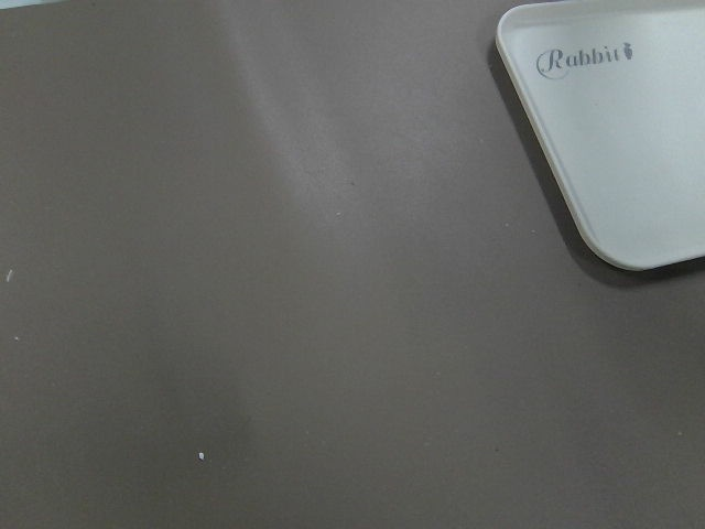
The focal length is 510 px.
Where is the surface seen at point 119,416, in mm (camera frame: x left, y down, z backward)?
(122, 77, -267)

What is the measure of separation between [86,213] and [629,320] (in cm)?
33.7

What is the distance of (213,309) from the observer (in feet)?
0.96

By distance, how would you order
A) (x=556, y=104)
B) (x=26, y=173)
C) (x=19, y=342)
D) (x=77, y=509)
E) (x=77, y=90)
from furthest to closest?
(x=556, y=104) > (x=77, y=90) > (x=26, y=173) > (x=19, y=342) > (x=77, y=509)

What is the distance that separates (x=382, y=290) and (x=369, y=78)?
0.524 feet

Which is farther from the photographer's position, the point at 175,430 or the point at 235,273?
the point at 235,273

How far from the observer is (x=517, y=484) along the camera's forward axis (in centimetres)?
27.5

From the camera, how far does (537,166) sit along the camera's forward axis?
1.158 ft

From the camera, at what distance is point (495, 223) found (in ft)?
1.09

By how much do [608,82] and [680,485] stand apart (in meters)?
0.28

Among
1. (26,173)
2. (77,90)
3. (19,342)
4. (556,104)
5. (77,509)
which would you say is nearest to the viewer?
(77,509)

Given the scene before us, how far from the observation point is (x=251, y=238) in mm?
311

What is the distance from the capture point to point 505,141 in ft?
1.18

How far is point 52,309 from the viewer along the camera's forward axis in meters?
0.28

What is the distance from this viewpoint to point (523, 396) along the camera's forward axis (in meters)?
0.29

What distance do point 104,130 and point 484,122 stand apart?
0.26m

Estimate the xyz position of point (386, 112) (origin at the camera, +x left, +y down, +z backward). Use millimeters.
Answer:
(-23, -107, -357)

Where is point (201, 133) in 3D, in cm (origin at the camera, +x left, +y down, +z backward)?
(9.9, -8.7, -33.4)

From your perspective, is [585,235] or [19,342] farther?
[585,235]

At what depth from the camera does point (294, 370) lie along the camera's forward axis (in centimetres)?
28.5

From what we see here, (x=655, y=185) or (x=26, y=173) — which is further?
(x=655, y=185)

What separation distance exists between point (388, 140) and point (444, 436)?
193 millimetres

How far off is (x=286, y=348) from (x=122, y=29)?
25.7cm
